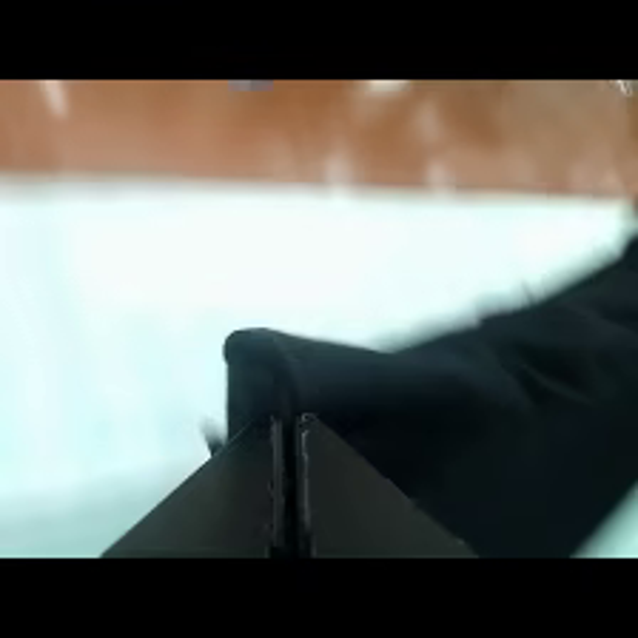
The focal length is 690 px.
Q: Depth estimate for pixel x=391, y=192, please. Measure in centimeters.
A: 97.4cm.
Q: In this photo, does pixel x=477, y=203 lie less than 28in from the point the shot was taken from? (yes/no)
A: No.
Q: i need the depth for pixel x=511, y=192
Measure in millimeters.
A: 1133mm.
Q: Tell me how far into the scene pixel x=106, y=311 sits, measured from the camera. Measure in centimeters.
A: 65.9cm.
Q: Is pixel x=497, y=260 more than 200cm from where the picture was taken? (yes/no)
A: No.
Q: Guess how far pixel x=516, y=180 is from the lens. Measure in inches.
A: 44.5in.
